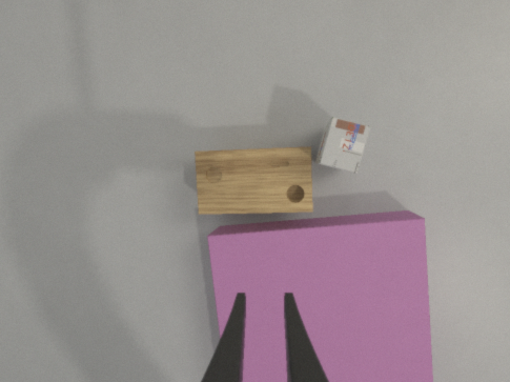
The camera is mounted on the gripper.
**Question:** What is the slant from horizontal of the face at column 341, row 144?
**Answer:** Around 0°

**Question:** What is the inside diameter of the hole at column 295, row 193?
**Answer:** Around 1.5 cm

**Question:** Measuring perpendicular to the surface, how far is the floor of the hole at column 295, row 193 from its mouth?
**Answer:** Around 1.3 cm

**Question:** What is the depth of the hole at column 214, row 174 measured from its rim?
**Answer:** Around 0.4 cm

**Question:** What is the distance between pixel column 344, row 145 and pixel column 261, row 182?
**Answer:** Around 8.1 cm

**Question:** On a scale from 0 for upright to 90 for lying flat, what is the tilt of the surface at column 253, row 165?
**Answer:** Around 90°

